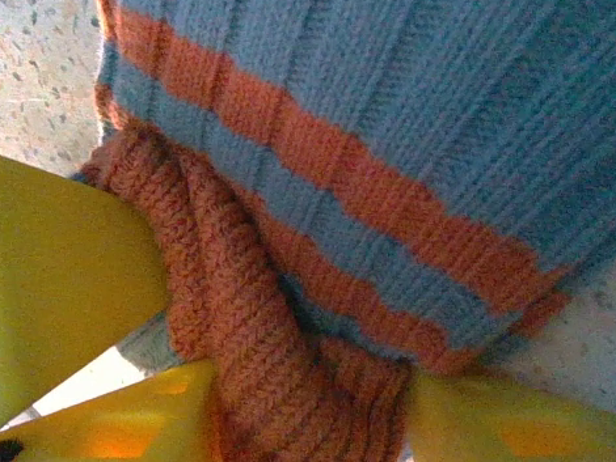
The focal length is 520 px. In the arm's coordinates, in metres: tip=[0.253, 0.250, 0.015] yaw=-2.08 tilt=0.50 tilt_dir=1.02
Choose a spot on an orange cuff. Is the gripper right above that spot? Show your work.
Orange cuff: at (249, 309)
Going straight down, the gripper lands at: (322, 385)
Gap right in the image ≈ -0.008 m
Gap up in the image ≈ 0.020 m
Image right, in the arm's axes = (cos(yaw), sin(yaw)) = (cos(-2.08), sin(-2.08)) = (-0.487, -0.873)
Image up, in the arm's axes = (-sin(yaw), cos(yaw)) = (0.873, -0.487)
Move = gap right × image right + gap up × image up = -0.008 × (-0.487, -0.873) + 0.020 × (0.873, -0.487) = (0.021, -0.003) m
New position = tip + move = (0.253, 0.250) + (0.021, -0.003) = (0.274, 0.247) m
Distance to move = √(0.021² + (-0.003)²) = 0.021 m
Lined up (within 0.02 m)? 0.021 ≥ 0.02, so no
